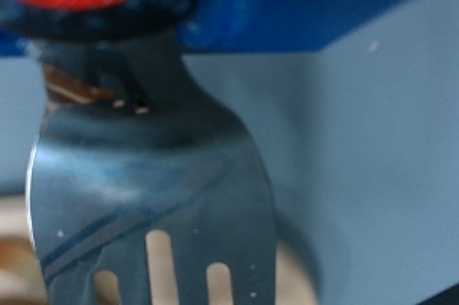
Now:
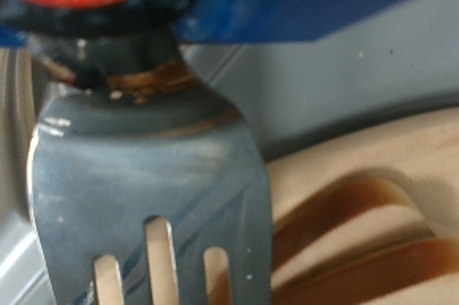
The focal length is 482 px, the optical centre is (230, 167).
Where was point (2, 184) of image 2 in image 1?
out of view
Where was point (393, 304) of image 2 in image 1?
out of view
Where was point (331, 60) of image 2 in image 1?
[10, 128]
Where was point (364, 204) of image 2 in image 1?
out of view
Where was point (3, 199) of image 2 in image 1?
out of view
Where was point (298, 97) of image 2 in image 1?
out of view
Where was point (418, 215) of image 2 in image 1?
[18, 283]
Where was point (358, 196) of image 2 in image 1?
out of view
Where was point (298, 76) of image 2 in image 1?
out of view
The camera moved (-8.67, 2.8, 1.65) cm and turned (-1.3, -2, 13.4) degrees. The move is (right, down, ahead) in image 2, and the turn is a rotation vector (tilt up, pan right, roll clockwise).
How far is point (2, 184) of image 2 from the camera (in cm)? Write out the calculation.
Match in image 1: out of view, so can't triangulate
Depth by eye ≈ 15.7 cm
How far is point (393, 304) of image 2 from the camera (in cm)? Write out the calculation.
Match in image 1: out of view, so can't triangulate
Depth by eye ≈ 10.5 cm
